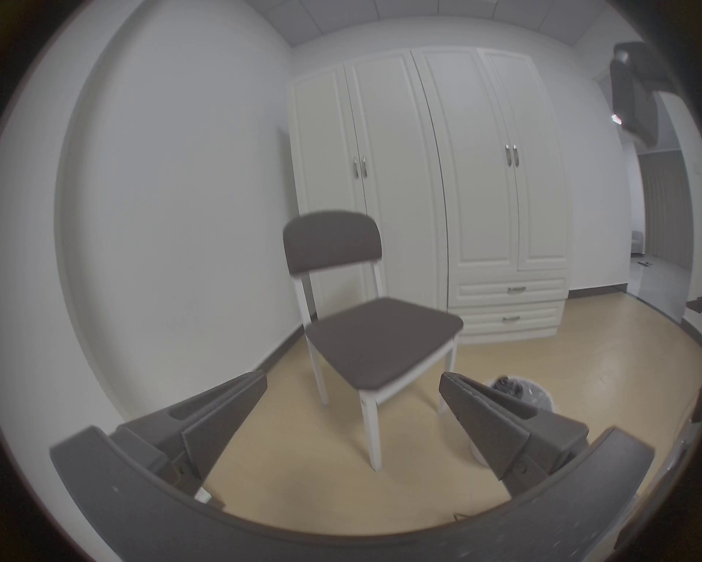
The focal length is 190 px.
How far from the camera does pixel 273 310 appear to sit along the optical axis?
43.99 inches

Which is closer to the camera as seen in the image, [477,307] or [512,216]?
[512,216]

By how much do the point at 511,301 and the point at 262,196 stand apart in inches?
62.19

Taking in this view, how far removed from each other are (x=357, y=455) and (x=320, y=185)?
1.242 m

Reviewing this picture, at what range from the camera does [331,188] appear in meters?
0.968

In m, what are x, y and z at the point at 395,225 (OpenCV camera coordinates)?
(0.230, -0.290, 0.938)

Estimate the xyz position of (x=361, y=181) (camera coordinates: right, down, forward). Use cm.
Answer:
(5.4, -52.3, 91.8)

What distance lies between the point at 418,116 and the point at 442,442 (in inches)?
55.91

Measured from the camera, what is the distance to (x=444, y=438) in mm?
509

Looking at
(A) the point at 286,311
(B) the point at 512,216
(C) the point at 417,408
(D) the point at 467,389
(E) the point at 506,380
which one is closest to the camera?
(D) the point at 467,389

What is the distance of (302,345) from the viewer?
1.273 metres

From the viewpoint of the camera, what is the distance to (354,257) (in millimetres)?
708

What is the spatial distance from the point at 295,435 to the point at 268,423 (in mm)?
149

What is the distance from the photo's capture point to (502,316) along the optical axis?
0.899m

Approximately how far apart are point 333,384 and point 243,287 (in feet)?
2.229

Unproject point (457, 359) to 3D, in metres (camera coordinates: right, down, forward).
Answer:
(0.587, 0.424, 0.912)

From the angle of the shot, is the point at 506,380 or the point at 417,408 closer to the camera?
the point at 506,380

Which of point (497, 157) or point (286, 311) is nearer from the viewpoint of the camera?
point (497, 157)

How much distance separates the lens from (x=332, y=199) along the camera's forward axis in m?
0.985

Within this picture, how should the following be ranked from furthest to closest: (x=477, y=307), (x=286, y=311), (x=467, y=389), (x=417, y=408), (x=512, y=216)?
1. (x=286, y=311)
2. (x=477, y=307)
3. (x=512, y=216)
4. (x=417, y=408)
5. (x=467, y=389)

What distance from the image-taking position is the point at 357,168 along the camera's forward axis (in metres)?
0.899

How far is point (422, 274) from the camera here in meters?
0.970

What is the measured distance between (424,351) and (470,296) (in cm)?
70.9
